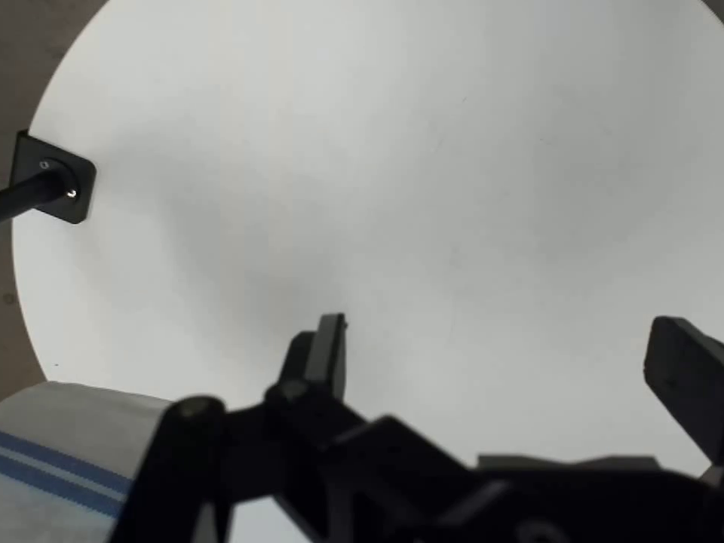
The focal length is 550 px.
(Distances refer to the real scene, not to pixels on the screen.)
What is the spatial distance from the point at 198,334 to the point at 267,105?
0.963 feet

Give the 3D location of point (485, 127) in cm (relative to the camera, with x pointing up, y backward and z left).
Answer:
(14.8, -56.1, -12.7)

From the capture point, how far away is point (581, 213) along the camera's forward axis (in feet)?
1.885

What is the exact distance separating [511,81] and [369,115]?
5.74 inches

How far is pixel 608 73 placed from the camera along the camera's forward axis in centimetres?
52.5

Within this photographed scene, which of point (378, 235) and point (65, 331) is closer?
point (378, 235)

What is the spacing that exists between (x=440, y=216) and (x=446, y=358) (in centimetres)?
17.6

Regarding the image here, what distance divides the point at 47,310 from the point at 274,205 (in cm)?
32.6

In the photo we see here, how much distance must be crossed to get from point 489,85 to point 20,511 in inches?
19.73

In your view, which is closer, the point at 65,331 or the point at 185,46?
the point at 185,46

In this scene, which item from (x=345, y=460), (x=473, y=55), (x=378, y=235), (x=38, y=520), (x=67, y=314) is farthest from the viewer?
(x=67, y=314)

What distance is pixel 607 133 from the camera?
0.544 m

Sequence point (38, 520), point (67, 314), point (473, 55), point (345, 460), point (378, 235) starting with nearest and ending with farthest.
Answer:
point (345, 460)
point (38, 520)
point (473, 55)
point (378, 235)
point (67, 314)

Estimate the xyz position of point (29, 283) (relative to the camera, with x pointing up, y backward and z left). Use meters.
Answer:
(-0.014, -0.694, 0.402)

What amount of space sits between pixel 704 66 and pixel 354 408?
532 millimetres

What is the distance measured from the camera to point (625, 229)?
0.573 meters

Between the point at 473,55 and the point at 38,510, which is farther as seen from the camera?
the point at 473,55

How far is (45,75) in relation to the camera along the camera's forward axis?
1.407 metres

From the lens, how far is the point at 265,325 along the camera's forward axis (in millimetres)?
679

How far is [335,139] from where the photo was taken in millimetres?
587

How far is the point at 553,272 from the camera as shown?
0.601m

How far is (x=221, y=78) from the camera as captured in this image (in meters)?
0.580

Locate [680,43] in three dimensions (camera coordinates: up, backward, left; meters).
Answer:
(0.214, -0.505, -0.299)
